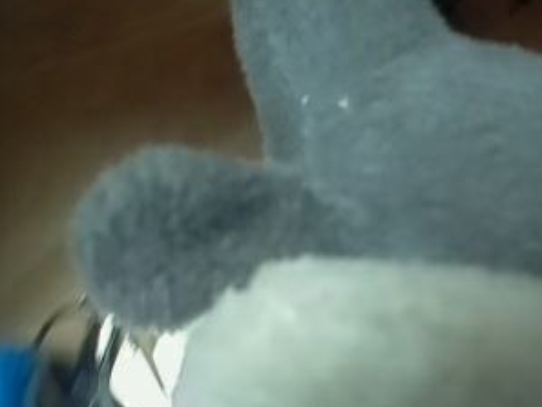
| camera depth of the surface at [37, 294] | 0.156m |
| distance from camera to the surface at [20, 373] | 0.135m |
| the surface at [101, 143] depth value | 0.149m |
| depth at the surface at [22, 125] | 0.138m |
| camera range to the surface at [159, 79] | 0.145m |
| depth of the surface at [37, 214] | 0.151m |
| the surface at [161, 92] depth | 0.147m |
